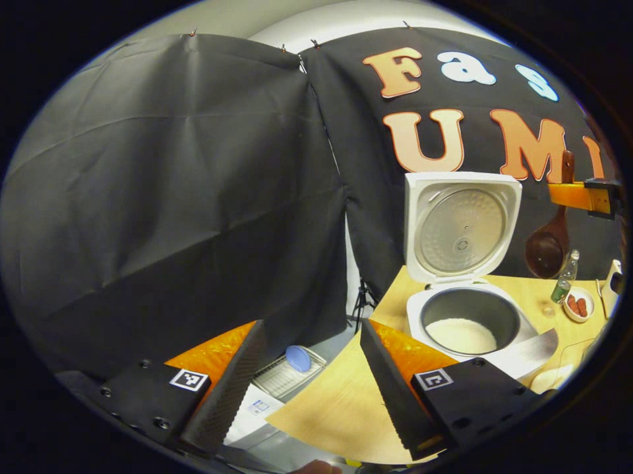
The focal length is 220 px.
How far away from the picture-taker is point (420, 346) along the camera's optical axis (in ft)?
0.309

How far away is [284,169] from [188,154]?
1.158ft

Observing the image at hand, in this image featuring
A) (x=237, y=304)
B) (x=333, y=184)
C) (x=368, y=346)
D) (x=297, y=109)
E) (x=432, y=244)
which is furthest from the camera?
(x=333, y=184)

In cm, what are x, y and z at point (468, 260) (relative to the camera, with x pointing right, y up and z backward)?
(31.4, -5.2, -35.0)

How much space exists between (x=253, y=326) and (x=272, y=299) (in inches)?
24.30

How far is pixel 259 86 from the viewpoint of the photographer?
23.51 inches

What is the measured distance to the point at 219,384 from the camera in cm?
6.1

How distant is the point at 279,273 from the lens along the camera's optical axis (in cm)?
72.9

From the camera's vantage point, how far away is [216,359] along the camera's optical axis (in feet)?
0.271

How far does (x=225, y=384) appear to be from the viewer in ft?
0.205

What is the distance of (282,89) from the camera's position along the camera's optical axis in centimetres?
68.5

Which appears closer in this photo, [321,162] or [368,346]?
[368,346]

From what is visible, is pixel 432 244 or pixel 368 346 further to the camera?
pixel 432 244

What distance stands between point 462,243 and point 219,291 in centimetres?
60.5

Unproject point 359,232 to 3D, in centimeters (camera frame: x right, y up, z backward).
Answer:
(22.2, 3.0, -108.3)

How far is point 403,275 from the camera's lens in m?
0.777

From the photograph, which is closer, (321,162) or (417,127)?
(417,127)

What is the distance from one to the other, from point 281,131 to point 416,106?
1.805 ft

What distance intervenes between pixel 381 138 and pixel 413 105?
0.244 metres

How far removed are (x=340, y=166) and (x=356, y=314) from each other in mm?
1084

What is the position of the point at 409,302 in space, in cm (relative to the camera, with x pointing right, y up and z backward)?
(18.6, -14.7, -37.3)

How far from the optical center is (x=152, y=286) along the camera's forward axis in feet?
1.234

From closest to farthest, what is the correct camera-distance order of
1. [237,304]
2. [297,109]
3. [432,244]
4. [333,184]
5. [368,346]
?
[368,346], [432,244], [237,304], [297,109], [333,184]
